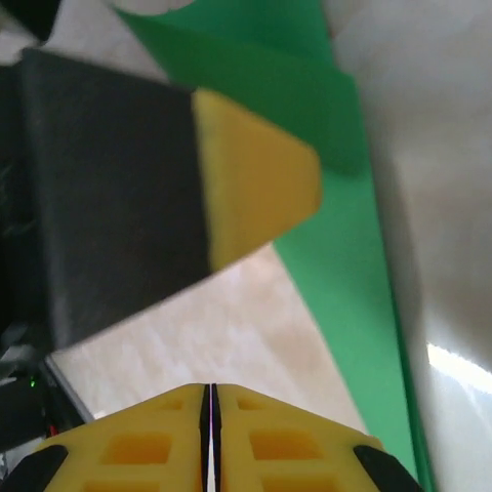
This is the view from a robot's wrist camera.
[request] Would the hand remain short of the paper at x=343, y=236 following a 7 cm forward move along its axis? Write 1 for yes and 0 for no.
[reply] 0
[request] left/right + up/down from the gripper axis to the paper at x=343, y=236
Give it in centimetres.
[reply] The alignment correction needed for the paper at x=343, y=236 in the gripper's own frame is 3.9 cm to the right and 2.4 cm up.
